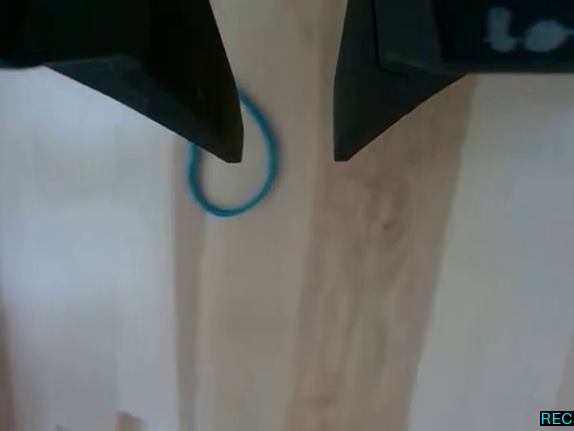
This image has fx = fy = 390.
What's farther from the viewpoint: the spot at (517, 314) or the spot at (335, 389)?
The spot at (335, 389)
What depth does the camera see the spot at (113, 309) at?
7.3 inches
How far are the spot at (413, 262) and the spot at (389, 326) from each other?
1.0 inches
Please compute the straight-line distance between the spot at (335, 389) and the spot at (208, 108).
4.6 inches
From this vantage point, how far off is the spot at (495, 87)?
4.2 inches
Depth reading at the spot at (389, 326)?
5.3 inches
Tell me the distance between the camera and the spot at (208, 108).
3.3 inches
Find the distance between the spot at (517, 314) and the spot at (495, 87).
2.8 inches
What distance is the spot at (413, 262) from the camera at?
5.0 inches
